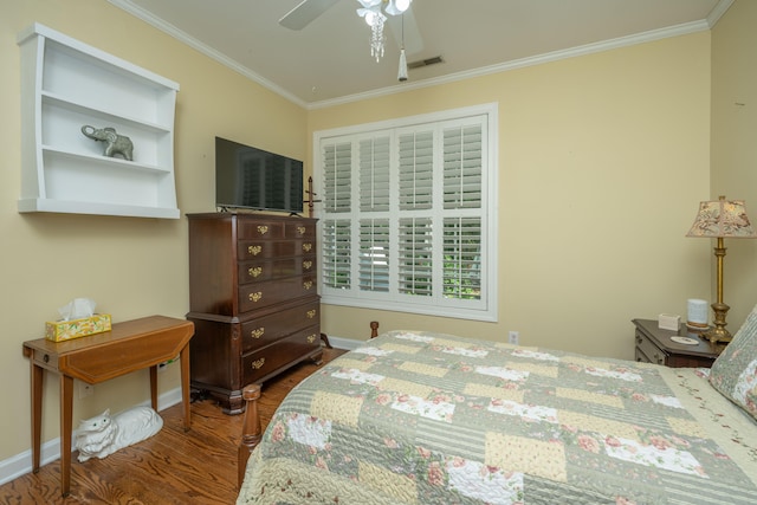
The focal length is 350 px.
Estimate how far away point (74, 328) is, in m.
1.882
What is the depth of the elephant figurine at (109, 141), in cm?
208.4
